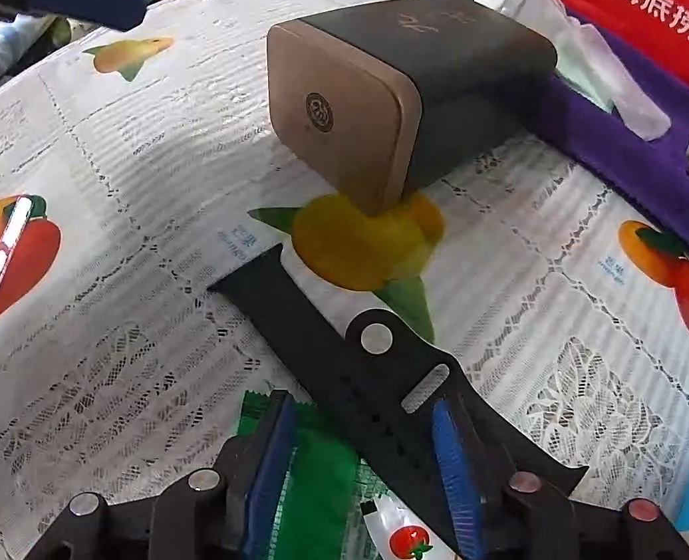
**How far into the scene is point [141, 524], counting from the camera?
A. 2.5 inches B. 1.2 inches C. 0.3 inches D. 0.6 inches**
A.

**What margin of depth does point [648, 26] have over point [629, 179]?
A. 1.3 inches B. 2.0 inches C. 3.0 inches**
C.

**Report the depth value at point [325, 20].
A. 1.9 inches B. 4.0 inches C. 2.7 inches D. 5.8 inches**
D.

**Check which of point [249, 88] and point [676, 172] is farther from the camera.
A. point [676, 172] B. point [249, 88]**
B.

**What's the range from the camera to point [170, 501]?
A. 0.4 inches B. 1.3 inches C. 2.6 inches D. 0.7 inches**
C.

**Length of the straight line joining point [141, 524] and point [249, 88]?
A. 15.1 inches B. 3.1 inches C. 5.2 inches D. 8.9 inches**
D.

